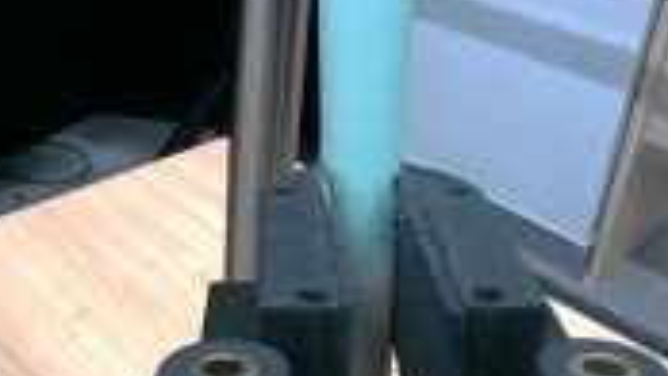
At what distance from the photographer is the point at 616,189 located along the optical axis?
1623 mm

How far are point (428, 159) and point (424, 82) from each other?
176 mm

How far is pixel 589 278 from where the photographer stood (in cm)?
170.6

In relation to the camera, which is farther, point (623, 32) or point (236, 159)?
point (623, 32)

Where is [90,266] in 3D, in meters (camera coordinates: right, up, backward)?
(-0.186, -0.060, -0.627)

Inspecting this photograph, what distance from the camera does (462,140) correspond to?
5.968 ft

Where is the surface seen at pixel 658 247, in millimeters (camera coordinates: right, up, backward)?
(694, -128, -1830)

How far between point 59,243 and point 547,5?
46.53 inches

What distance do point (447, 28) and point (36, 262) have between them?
128.0 cm

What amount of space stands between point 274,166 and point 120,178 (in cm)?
53.9

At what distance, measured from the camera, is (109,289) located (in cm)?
60.6

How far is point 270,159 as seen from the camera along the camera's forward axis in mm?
230

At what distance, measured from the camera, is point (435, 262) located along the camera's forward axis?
0.09 metres

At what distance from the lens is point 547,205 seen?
5.662ft

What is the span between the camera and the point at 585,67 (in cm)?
157.1

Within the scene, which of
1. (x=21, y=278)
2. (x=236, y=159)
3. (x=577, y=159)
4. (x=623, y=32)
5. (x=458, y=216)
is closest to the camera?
(x=458, y=216)

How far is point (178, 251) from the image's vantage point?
65.4 centimetres

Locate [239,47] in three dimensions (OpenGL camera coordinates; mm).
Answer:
(-25, 37, -219)

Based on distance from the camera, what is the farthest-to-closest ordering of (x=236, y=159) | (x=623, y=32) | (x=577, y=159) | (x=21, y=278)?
(x=577, y=159) → (x=623, y=32) → (x=21, y=278) → (x=236, y=159)

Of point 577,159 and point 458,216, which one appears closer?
point 458,216

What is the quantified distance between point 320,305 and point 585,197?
1.65 metres

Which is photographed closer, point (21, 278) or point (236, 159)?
point (236, 159)

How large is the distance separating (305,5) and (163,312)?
1.360 ft
